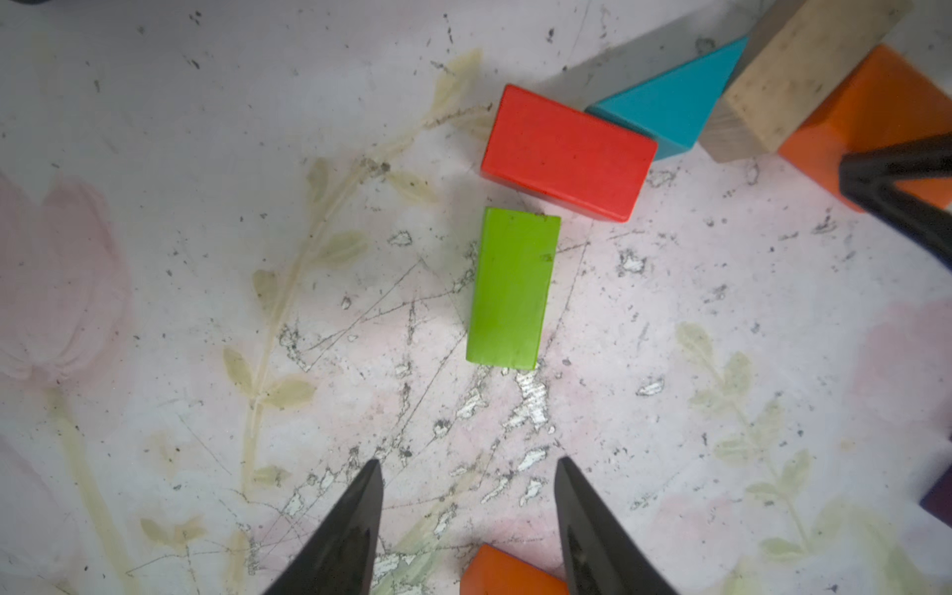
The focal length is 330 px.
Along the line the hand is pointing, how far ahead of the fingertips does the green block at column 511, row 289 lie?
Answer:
approx. 0.056 metres
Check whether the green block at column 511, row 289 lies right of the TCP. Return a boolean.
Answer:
true
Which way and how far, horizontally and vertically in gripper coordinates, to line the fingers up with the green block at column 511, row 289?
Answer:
right 0.017 metres and up 0.028 metres
